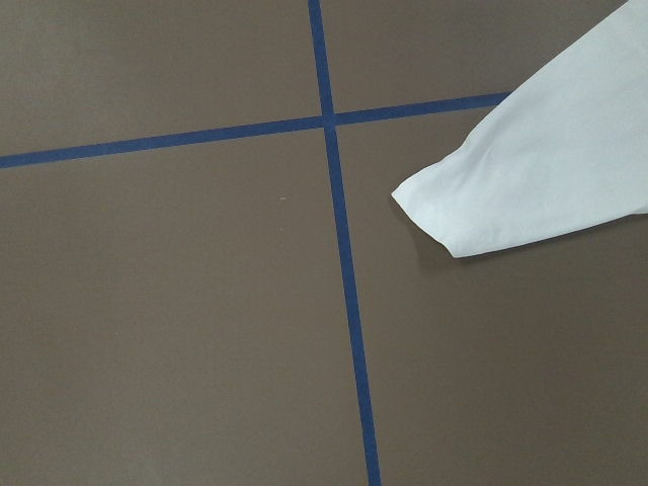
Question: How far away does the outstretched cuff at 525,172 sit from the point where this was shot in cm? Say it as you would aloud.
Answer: Thirty-eight centimetres.

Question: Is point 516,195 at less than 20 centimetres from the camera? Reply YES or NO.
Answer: NO.

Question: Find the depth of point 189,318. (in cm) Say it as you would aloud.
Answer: Thirty-eight centimetres.

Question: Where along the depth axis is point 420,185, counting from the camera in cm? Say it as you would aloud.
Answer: Thirty-eight centimetres.

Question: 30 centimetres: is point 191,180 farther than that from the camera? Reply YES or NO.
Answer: YES.

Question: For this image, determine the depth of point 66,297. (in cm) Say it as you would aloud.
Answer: Thirty-nine centimetres.

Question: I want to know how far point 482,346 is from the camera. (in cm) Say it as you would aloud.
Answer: Thirty-eight centimetres.

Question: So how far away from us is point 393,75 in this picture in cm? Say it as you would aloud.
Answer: Thirty-nine centimetres.

